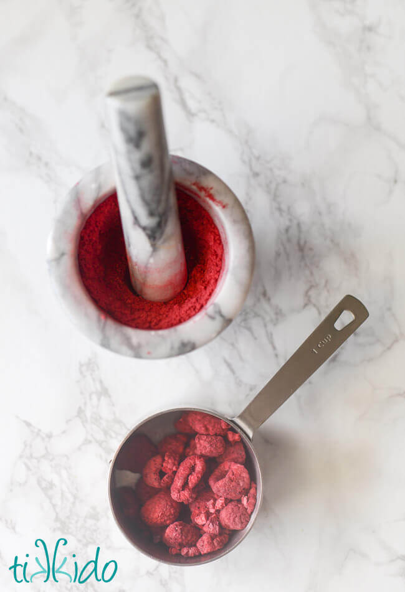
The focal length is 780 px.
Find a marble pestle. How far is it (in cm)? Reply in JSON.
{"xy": [146, 190], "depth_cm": 33.6}
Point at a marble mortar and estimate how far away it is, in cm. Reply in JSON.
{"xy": [185, 330], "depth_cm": 37.7}
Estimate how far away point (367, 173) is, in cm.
44.1
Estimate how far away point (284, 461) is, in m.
0.458
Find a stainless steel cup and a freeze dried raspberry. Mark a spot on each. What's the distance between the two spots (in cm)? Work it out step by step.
Stainless steel cup: pixel (245, 422), depth ≈ 42.8 cm
Freeze dried raspberry: pixel (189, 476), depth ≈ 42.8 cm
Gap across the image ≈ 4.3 cm
Depth gap = 42.8 − 42.8 = 0.0 cm
Straight-line distance = √(gap across the image² + depth gap²) = √(4.3² + 0.0²) = 4.3 cm
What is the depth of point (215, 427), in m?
0.432
